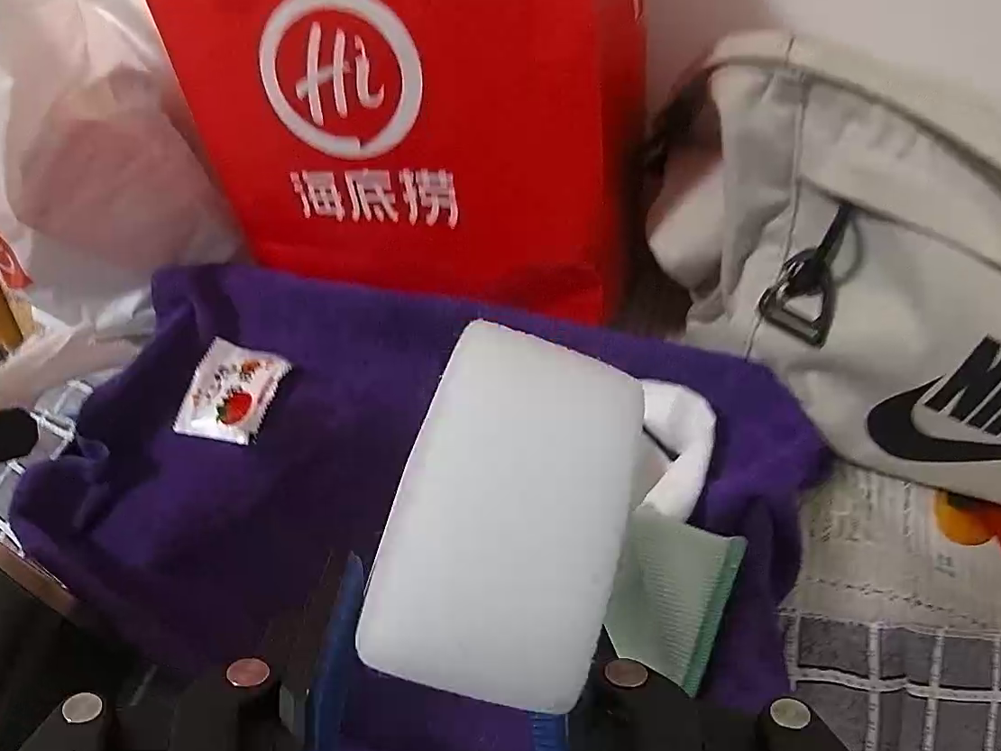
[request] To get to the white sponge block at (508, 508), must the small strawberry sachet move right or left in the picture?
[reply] right
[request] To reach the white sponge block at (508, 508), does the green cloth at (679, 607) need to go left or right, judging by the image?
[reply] left
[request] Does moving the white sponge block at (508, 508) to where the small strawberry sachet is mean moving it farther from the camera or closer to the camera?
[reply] farther
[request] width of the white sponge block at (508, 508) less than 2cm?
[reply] no
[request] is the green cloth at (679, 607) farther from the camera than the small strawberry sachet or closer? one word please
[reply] closer
